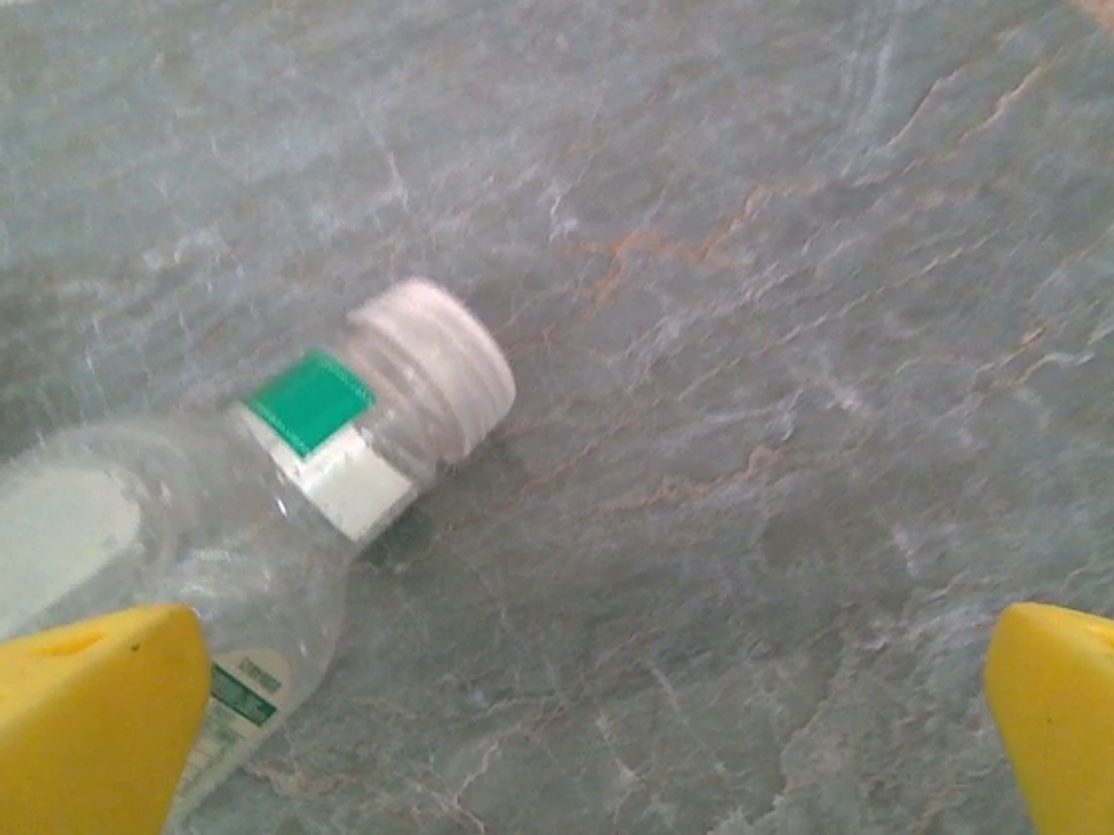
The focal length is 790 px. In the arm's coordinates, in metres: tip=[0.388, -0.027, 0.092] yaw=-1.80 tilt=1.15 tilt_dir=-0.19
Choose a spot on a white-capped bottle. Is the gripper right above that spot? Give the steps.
White-capped bottle: pixel (326, 474)
Spot straight below the gripper: (633, 777)
Offset right in the image: about -0.055 m
Offset up in the image: about 0.046 m
Image right, in the arm's axes = (cos(yaw), sin(yaw)) = (cos(-1.80), sin(-1.80)) = (-0.227, -0.974)
Image up, in the arm's axes = (-sin(yaw), cos(yaw)) = (0.974, -0.227)
Move = offset right * image right + offset up * image up = -0.055 * (-0.227, -0.974) + 0.046 * (0.974, -0.227) = (0.057, 0.043) m
Goal = tip + move = (0.388, -0.027) + (0.057, 0.043) = (0.445, 0.016) m
Distance to move = sqrt(0.057^2 + 0.043^2) = 0.071 m
Lined up (within 0.02 m)? 0.071 >= 0.02, so no
